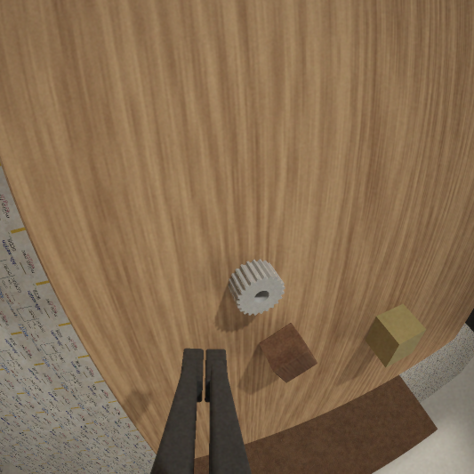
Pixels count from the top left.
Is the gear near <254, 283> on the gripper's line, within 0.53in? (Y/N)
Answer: N.
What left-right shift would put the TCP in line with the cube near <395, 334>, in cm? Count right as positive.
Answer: 19.2
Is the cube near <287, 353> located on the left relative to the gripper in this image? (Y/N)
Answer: N.
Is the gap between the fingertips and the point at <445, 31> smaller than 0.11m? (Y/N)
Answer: N.
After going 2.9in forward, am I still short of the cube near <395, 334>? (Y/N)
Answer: Y.
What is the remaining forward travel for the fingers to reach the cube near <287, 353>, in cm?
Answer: 8.6
